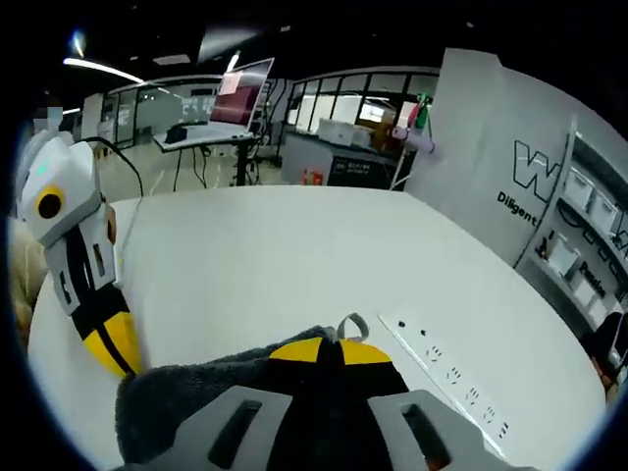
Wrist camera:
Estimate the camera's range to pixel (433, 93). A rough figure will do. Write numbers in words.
Two hundred thirty-one centimetres
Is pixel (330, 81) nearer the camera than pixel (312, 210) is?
No
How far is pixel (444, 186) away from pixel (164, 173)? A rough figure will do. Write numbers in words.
Four hundred forty-eight centimetres
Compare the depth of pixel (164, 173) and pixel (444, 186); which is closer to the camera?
Pixel (444, 186)
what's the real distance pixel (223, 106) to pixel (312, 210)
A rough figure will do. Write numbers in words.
Fifty-five centimetres
